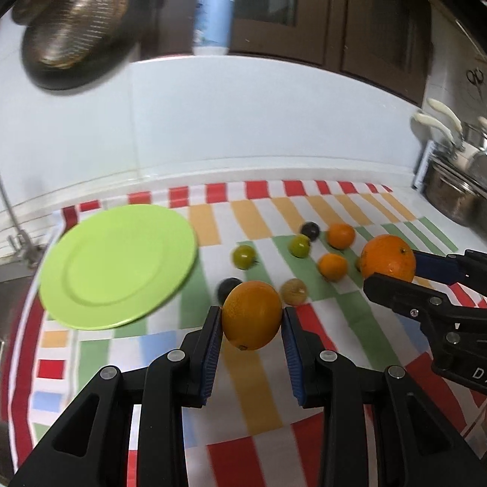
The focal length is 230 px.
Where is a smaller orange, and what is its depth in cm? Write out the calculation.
Location: (332, 266)
Edge pixels: (322, 256), (344, 276)
Apparent size = sqrt((344 - 322)**2 + (276 - 256)**2) = 30 px
Real size ~ 3.4 cm
Distance from the camera = focal length * real size / apparent size = 230 * 3.4 / 30 = 26.1 cm
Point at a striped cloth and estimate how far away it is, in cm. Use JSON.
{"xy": [253, 436], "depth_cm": 13.3}
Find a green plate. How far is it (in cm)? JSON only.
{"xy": [118, 264], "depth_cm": 24.7}
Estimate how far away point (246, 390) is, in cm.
16.2
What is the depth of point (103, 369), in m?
0.06
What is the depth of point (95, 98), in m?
0.22
